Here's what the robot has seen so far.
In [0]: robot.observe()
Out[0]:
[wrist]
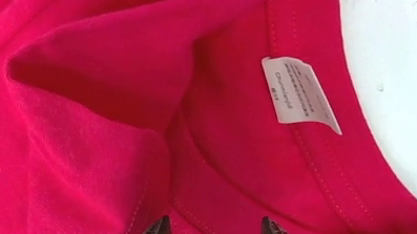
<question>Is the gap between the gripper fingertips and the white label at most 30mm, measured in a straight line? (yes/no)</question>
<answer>no</answer>
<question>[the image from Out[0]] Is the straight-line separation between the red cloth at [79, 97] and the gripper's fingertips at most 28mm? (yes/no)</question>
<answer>no</answer>
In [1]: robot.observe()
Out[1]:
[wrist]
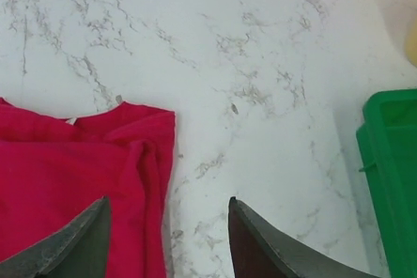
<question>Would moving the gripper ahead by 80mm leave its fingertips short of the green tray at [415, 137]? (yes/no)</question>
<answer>yes</answer>
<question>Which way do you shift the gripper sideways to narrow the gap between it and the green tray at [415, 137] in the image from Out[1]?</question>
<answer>right</answer>
